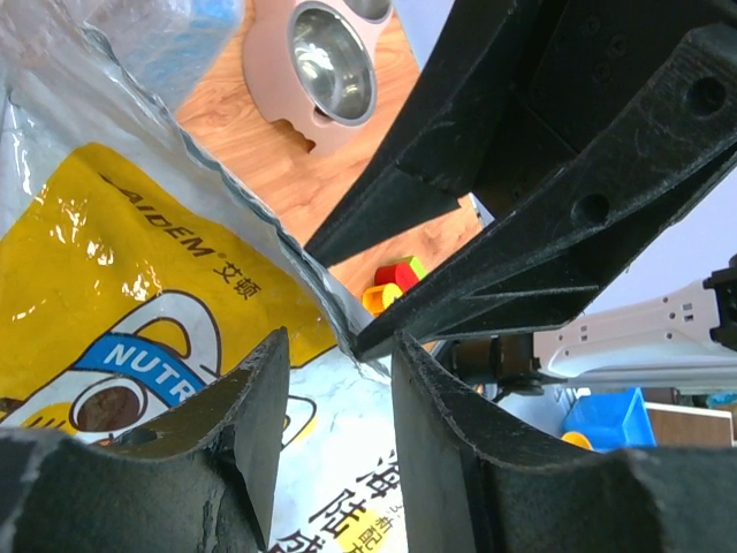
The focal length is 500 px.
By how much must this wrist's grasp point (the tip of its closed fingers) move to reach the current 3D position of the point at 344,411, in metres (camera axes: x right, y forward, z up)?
(-0.001, 0.050, -0.035)

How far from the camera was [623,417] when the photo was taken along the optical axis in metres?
0.918

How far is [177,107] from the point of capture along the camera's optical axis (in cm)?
29.7

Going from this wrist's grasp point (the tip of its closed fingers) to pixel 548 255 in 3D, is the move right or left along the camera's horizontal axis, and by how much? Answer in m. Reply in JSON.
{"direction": "right", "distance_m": 0.056}

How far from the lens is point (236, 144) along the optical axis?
1.573ft

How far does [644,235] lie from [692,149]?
3.7 cm

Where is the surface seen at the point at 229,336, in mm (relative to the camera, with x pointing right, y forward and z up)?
(-46, 162, -20)

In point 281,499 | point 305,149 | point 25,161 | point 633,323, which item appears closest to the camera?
point 25,161

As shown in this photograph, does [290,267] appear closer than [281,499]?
Yes

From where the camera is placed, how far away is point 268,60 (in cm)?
49.3

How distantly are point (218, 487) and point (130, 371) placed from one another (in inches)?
4.46

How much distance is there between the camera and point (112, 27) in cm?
21.9

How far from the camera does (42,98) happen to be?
13.4cm

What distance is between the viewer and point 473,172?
0.653 feet

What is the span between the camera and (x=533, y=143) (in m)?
0.172

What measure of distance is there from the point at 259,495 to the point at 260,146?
45.5 cm

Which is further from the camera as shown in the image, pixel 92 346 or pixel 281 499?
pixel 281 499

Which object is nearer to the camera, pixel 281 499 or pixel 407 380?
pixel 407 380

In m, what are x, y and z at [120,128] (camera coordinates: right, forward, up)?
(-0.071, 0.139, 0.042)

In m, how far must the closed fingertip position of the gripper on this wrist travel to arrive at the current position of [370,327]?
0.013

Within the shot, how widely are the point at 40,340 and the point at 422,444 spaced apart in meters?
0.119

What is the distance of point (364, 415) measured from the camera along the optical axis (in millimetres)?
206

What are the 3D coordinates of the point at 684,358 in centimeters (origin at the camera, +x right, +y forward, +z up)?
(29.6, 47.8, -7.7)

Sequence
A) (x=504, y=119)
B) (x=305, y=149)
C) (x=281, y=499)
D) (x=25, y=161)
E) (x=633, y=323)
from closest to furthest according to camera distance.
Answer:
(x=25, y=161) < (x=504, y=119) < (x=281, y=499) < (x=633, y=323) < (x=305, y=149)

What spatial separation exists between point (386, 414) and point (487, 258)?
9.8cm

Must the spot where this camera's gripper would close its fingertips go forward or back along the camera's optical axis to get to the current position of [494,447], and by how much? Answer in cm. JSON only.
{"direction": "back", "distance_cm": 7.9}

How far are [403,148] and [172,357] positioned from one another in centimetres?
10.1
